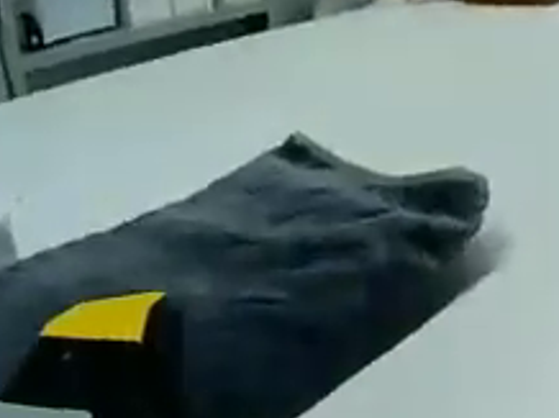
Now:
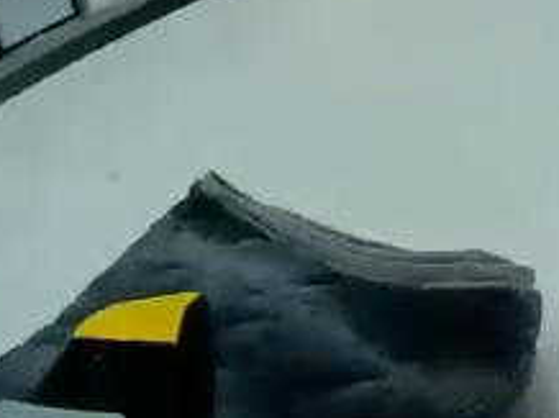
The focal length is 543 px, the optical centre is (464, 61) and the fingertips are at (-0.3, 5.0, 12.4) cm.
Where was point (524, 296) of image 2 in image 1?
[476, 188]
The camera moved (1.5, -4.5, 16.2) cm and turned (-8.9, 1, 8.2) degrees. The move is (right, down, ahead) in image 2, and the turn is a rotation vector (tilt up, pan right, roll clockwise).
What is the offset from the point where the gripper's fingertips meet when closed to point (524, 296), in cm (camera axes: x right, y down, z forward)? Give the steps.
In image 1: (476, 188)
Lens distortion: significant, but it mostly cancels in the depth
With the camera's turn undone = (476, 188) rotated by (8.9, -1, -8.2) degrees = (478, 99)
Parallax in y = 99 - 296 = -197 px
Pixels from centre = 99 - 61 = 38 px
Depth = (focal length · move down - pixels from centre · move ahead) / parallax = (543 · (-4.5) - 38 · 16.2) / (-197) = (-2443.5 - 615.6) / (-197) = -3059.1 / (-197) = 15.5 cm
Right of the camera ≈ 1.8 cm
Down from the camera ≈ 7.2 cm
From the fingertips = (right, down, depth) - fingertips = (1.8, 7.2, 15.5) - (-0.3, 5.0, 12.4) = (2.1, 2.2, 3.1) cm
Would the fingertips close on that exact spot? no
